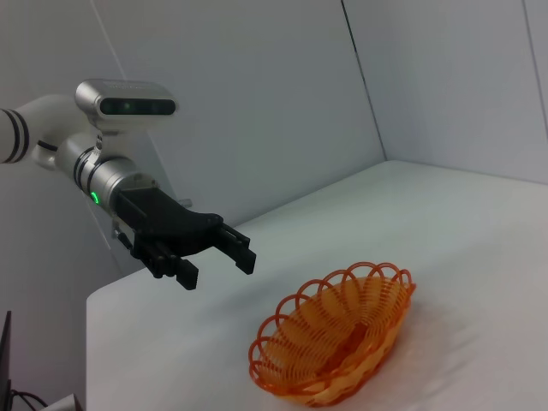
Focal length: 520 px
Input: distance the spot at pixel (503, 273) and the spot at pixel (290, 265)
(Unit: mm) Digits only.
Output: 275
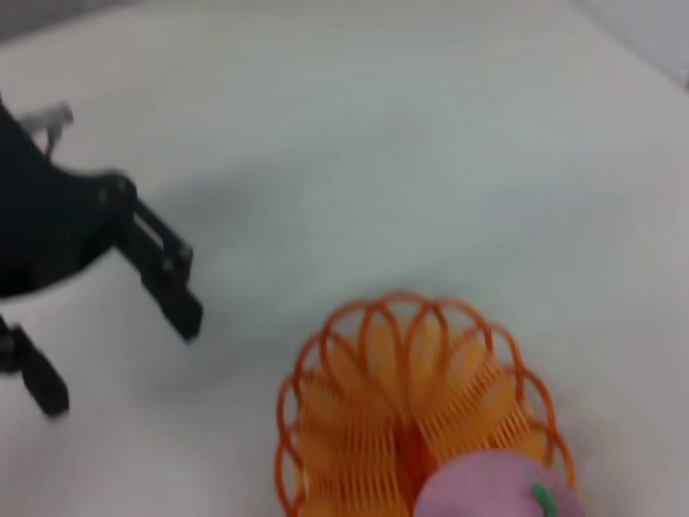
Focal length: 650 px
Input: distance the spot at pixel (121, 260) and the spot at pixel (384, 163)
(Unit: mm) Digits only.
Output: 196
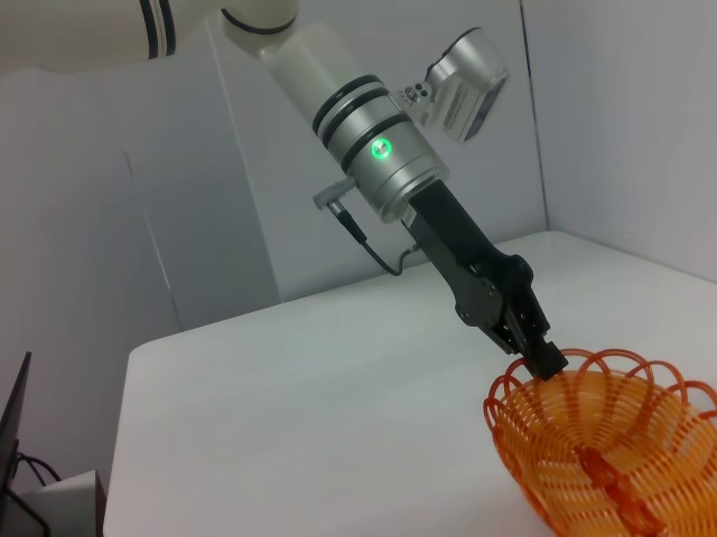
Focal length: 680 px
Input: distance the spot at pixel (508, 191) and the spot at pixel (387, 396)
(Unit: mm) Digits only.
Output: 449
